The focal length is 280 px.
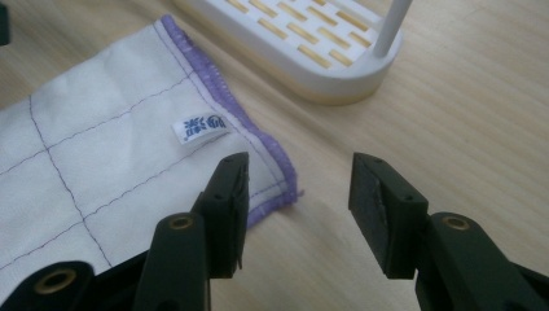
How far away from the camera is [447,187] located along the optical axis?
0.14 meters

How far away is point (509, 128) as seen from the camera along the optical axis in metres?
0.15

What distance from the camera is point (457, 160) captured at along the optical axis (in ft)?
0.48

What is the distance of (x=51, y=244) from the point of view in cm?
13.4

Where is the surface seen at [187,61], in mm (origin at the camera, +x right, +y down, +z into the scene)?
(-53, -57, 172)

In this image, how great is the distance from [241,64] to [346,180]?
0.09 m

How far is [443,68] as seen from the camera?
168mm

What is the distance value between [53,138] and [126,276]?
0.448 ft

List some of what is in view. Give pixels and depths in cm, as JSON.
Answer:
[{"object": "small printed label", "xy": [200, 127], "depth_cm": 14.6}]

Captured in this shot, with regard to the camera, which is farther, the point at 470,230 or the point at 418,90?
the point at 418,90

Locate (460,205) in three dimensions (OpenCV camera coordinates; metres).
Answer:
(0.091, 0.025, 0.137)

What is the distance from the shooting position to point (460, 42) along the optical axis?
17.5 centimetres

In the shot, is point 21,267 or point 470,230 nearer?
point 470,230

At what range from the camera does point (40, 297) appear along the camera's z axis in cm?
4.8

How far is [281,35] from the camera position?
0.16 meters

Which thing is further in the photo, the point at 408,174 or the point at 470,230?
the point at 408,174

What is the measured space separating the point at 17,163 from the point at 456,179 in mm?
231
